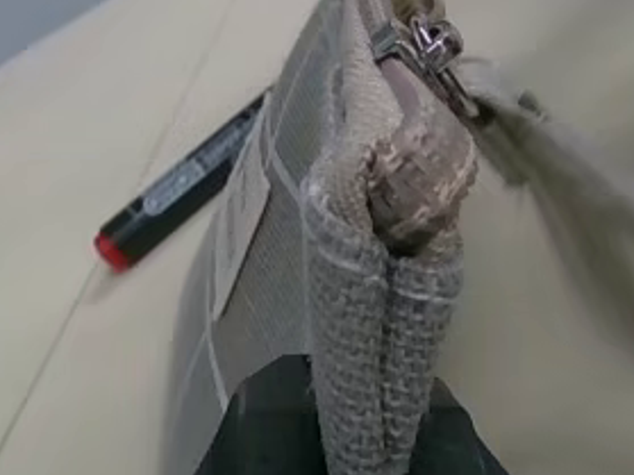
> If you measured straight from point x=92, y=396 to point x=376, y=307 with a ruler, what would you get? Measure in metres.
Close to 0.255 metres.
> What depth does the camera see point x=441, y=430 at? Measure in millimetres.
It's roughly 73 millimetres from the lens.
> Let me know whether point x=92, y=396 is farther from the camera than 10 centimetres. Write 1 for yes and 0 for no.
1
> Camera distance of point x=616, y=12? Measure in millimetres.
It's roughly 297 millimetres from the lens.
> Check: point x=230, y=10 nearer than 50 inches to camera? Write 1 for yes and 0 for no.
1
